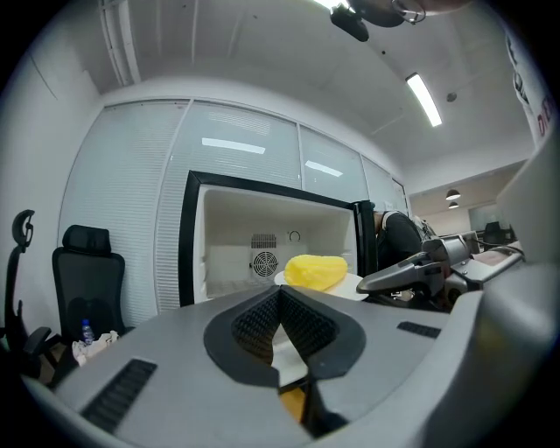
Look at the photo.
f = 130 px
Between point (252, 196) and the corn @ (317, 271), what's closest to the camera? the corn @ (317, 271)
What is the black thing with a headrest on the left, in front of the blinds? An office chair
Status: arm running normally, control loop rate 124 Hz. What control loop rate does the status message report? The control loop rate is 124 Hz.
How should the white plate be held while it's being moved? Level and steady
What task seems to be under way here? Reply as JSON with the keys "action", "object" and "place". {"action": "move in or out", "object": "plate with a yellow item", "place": "open white compartment with a black frame"}
